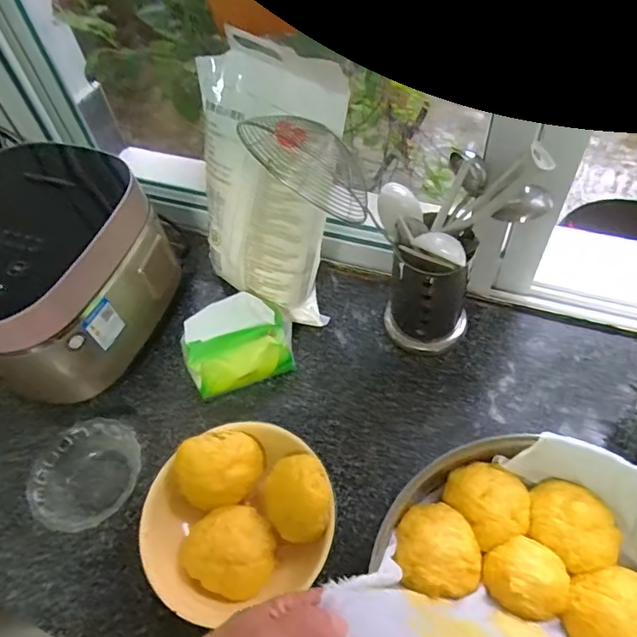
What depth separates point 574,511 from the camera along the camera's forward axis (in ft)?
1.736

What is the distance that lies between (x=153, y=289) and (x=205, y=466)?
0.862ft

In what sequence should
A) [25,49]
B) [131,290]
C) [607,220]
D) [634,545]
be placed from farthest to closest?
[607,220] > [25,49] > [131,290] > [634,545]

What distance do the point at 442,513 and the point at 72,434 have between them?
1.508 feet

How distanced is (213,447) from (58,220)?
2.114 ft

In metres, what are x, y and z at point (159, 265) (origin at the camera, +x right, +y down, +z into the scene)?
(-0.219, -0.072, 0.702)

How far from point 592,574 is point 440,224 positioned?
0.411m

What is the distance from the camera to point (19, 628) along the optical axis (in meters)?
1.057

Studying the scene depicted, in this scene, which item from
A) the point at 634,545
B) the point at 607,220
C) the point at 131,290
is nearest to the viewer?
the point at 634,545

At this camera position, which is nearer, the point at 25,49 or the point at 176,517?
the point at 176,517

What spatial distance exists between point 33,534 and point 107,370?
0.227m

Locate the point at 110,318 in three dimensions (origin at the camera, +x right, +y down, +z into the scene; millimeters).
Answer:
(-257, 1, 630)

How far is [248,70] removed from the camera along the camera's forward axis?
23.56 inches

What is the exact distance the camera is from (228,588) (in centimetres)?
52.7

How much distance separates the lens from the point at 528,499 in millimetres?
557

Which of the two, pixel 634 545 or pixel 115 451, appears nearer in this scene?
pixel 634 545

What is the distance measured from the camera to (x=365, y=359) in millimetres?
727

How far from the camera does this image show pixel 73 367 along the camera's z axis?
0.617 meters

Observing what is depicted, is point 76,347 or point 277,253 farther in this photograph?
point 277,253

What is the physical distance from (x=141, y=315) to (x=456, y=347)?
437 mm

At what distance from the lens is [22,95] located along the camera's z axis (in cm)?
78.6

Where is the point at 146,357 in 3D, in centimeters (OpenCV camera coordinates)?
(-25.0, 5.6, 74.0)

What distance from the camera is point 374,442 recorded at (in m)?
0.661
